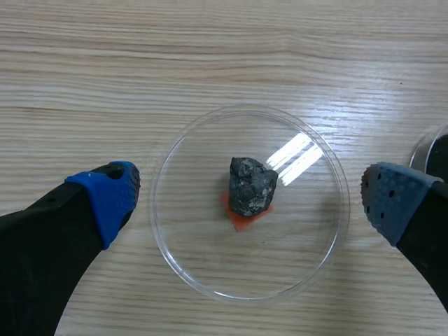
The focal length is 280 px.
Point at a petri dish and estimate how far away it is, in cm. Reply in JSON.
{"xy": [268, 262], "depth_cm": 13.3}
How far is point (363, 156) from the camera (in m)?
0.14
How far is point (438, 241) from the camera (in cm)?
7.6
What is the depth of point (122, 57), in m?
0.16
